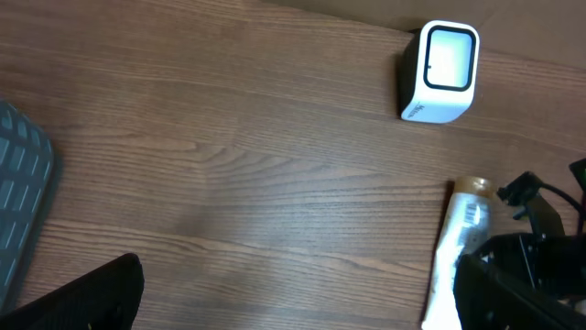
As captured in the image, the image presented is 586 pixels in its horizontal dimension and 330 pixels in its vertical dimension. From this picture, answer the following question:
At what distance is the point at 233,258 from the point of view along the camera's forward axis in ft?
1.23

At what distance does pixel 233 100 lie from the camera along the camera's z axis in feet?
1.41

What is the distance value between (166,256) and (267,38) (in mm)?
345

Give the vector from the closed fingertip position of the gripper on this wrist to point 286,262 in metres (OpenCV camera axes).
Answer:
(-0.011, 0.090, 0.286)

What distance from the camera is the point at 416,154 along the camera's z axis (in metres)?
0.45

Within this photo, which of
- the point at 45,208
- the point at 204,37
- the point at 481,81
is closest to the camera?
the point at 45,208

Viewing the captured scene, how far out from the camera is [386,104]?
18.26 inches

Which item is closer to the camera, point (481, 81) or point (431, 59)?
point (431, 59)

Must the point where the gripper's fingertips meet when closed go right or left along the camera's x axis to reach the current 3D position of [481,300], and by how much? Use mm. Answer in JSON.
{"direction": "right", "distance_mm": 48}

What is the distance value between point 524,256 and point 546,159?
27.4 cm

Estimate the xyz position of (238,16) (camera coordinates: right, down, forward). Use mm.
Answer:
(-89, -236, 466)

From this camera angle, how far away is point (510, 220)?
0.45 m

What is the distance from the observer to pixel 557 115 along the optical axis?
1.669ft

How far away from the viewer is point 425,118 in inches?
17.79

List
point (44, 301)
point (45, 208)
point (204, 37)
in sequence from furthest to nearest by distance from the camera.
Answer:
point (204, 37) → point (45, 208) → point (44, 301)

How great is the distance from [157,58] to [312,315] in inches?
16.26

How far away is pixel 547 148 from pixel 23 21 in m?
0.82

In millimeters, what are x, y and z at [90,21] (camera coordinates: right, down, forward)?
(-299, -210, 428)

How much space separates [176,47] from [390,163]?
36.0 cm

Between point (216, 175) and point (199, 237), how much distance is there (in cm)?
8.3

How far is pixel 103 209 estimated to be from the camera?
1.203 ft

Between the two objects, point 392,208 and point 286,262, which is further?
point 392,208

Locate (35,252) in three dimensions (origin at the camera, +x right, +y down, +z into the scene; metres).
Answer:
(-0.304, 0.101, 0.344)

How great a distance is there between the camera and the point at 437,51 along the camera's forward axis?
1.327ft

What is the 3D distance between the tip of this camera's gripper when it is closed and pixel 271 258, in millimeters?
299

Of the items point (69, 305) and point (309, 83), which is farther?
point (309, 83)

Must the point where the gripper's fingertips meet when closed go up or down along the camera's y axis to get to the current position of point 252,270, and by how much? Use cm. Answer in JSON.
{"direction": "down", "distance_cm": 9.8}
